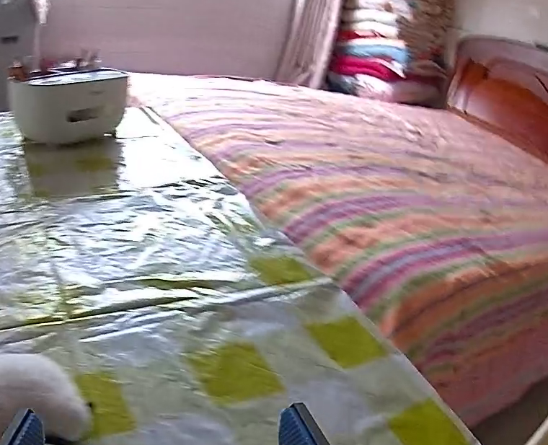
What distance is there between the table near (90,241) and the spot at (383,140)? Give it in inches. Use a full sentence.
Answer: The segment joining the table near (90,241) and the spot at (383,140) has a length of 36.3 inches.
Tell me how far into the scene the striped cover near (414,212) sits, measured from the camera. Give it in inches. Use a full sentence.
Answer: As far as I can tell, the striped cover near (414,212) is 26.9 inches from the camera.
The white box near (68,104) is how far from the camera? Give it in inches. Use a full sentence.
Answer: Measured from the camera, the white box near (68,104) is 25.2 inches away.
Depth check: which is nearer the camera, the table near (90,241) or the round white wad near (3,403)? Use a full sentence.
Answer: In the comparison between the table near (90,241) and the round white wad near (3,403), the closer to the camera is the round white wad.
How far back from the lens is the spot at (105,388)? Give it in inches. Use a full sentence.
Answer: The spot at (105,388) sits 10.3 inches from the camera.
